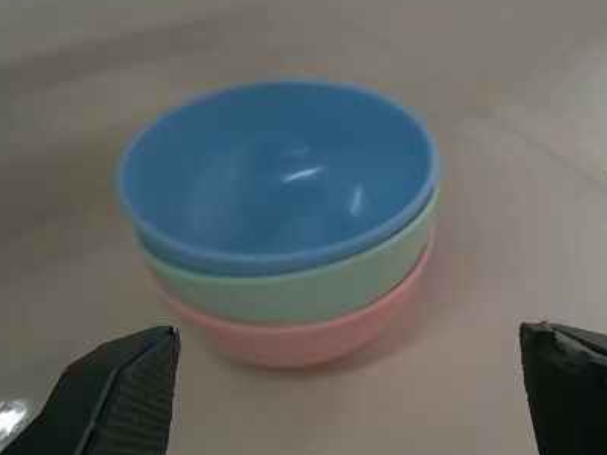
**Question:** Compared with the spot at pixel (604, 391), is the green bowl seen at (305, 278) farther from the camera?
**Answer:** yes

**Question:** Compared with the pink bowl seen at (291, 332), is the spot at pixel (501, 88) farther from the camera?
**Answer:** yes

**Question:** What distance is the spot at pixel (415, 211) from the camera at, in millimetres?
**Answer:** 244

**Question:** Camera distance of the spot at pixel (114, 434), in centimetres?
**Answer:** 6.8

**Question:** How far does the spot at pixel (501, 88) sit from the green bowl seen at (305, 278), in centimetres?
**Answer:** 32.0

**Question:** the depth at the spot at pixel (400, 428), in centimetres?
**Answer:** 25.7

